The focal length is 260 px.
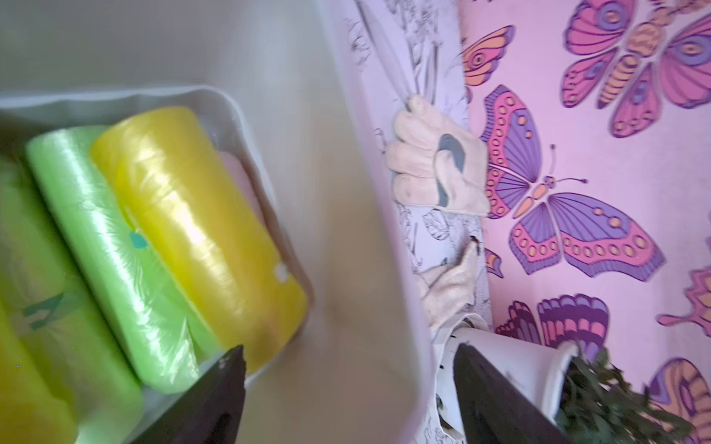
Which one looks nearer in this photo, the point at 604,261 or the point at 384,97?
the point at 384,97

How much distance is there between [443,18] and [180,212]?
0.47m

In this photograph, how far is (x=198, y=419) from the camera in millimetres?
68

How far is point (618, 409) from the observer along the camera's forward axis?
0.846 ft

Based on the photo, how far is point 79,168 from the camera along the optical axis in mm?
115

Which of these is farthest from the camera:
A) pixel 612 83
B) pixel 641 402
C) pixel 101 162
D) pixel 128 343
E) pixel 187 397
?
pixel 612 83

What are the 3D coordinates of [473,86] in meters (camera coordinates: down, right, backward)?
(-0.230, 0.214, -0.465)

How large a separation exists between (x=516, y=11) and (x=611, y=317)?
45.6 centimetres

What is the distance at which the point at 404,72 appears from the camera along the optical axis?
34.8 centimetres

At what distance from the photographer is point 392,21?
335 millimetres

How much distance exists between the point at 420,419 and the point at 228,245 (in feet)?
0.43

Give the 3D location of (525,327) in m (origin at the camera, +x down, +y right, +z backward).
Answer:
(0.177, 0.306, -0.472)

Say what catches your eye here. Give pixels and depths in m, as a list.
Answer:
- yellow roll (197,229): 0.122 m

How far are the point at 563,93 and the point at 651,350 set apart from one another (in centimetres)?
35.8

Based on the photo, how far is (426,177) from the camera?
351 mm

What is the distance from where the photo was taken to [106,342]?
13.0 centimetres

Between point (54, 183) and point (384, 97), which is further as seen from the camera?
point (384, 97)

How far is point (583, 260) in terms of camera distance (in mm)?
397
